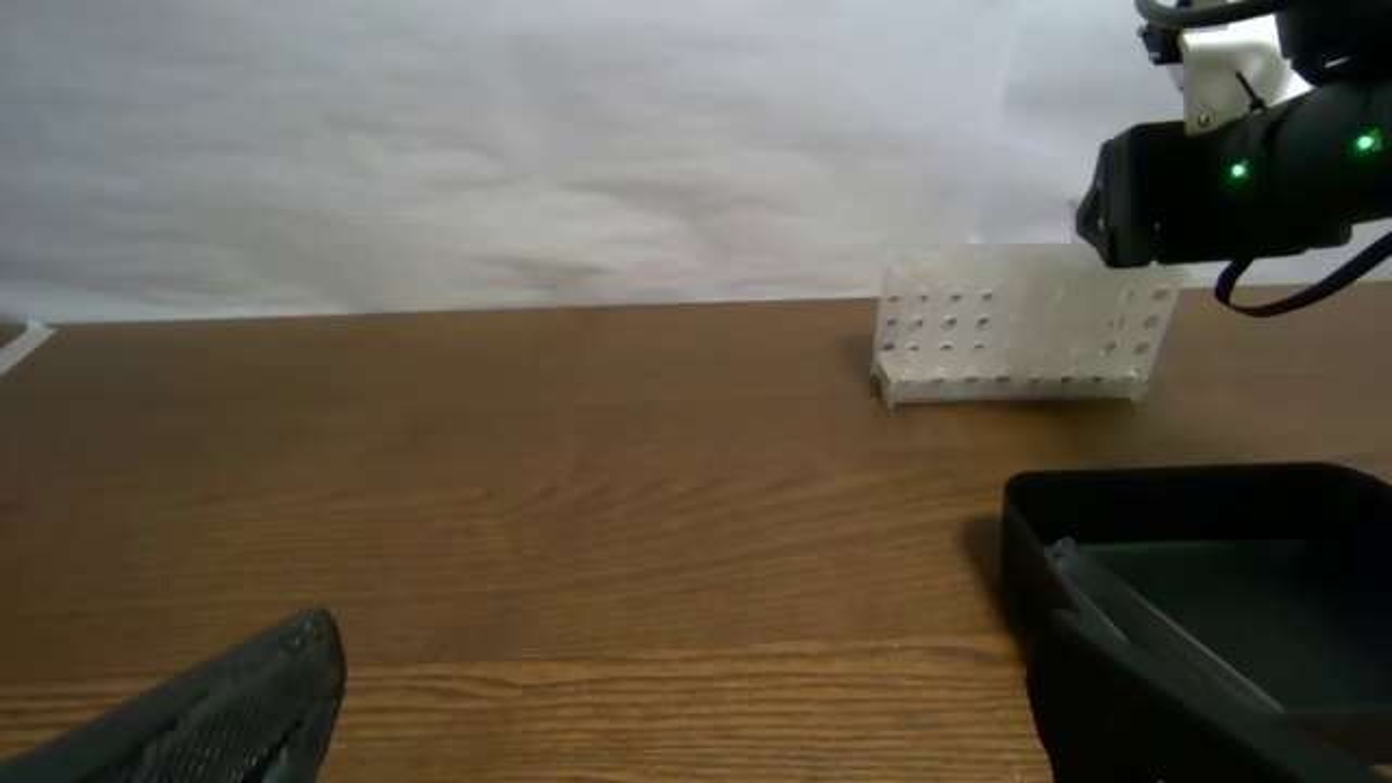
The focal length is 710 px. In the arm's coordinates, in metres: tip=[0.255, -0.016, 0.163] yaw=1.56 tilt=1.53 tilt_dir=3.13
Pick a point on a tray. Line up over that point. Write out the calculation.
Tray: at (1186, 588)
Spot straight below the gripper: below the image
Offset right in the image ≈ 0.227 m
Offset up in the image ≈ 0.194 m
Image right, in the arm's axes = (cos(yaw), sin(yaw)) = (cos(1.56), sin(1.56)) = (0.011, 1.000)
Image up, in the arm's axes = (-sin(yaw), cos(yaw)) = (-1.000, 0.011)
Move = offset right * image right + offset up * image up = 0.227 * (0.011, 1.000) + 0.194 * (-1.000, 0.011) = (-0.192, 0.229) m
New position = tip + move = (0.255, -0.016) + (-0.192, 0.229) = (0.063, 0.213) m
Length of the move = sqrt((-0.192)^2 + 0.229^2) = 0.299 m
Lined up before moving (within 0.02 m)? 0.299 >= 0.02, so no
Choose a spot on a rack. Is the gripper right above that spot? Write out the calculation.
Rack: at (1012, 327)
Spot straight below the gripper: below the image
Offset right in the image ≈ 0.192 m
Offset up in the image ≈ 0.367 m
Image right, in the arm's axes = (cos(yaw), sin(yaw)) = (cos(1.56), sin(1.56)) = (0.011, 1.000)
Image up, in the arm's axes = (-sin(yaw), cos(yaw)) = (-1.000, 0.011)
Move = offset right * image right + offset up * image up = 0.192 * (0.011, 1.000) + 0.367 * (-1.000, 0.011) = (-0.365, 0.196) m
New position = tip + move = (0.255, -0.016) + (-0.365, 0.196) = (-0.110, 0.180) m
Length of the move = sqrt((-0.365)^2 + 0.196^2) = 0.414 m
Lined up (within 0.02 m)? 0.414 >= 0.02, so no
